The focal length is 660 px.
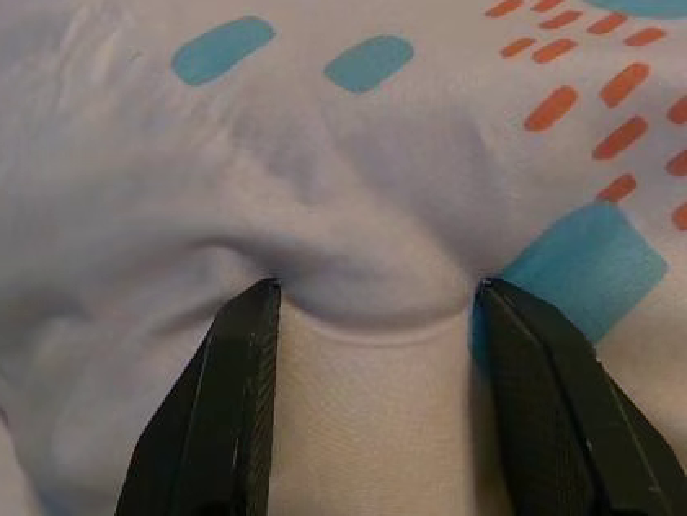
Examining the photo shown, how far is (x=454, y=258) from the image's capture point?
0.355 feet

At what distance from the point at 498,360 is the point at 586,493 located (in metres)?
0.034

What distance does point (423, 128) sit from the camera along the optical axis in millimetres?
108

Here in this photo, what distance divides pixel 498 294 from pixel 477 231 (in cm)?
1.1

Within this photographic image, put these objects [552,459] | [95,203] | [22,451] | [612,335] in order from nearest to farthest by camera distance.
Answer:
[552,459] → [612,335] → [95,203] → [22,451]

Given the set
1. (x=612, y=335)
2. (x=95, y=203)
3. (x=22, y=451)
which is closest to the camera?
(x=612, y=335)

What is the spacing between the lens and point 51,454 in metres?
0.130

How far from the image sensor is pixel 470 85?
10.7 cm

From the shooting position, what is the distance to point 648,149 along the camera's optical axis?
0.334ft

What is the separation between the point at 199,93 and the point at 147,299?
1.53 inches

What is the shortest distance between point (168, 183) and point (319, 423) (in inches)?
1.93

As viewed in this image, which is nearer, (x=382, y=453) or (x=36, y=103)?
(x=382, y=453)

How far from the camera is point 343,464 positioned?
0.326ft

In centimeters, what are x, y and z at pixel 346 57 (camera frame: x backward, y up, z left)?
(-11.6, 3.5, -0.1)

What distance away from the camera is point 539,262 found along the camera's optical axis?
106mm

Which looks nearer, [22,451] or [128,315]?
[128,315]

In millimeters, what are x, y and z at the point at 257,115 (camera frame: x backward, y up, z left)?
(-116, 25, 15)

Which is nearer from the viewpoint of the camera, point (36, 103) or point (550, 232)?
point (550, 232)

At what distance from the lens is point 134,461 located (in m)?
0.074

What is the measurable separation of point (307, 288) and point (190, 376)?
0.095 ft

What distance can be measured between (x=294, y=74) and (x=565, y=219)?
0.172 ft

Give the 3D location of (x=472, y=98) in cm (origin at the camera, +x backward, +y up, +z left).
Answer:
(-10.7, 2.6, -2.1)

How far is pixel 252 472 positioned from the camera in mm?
76
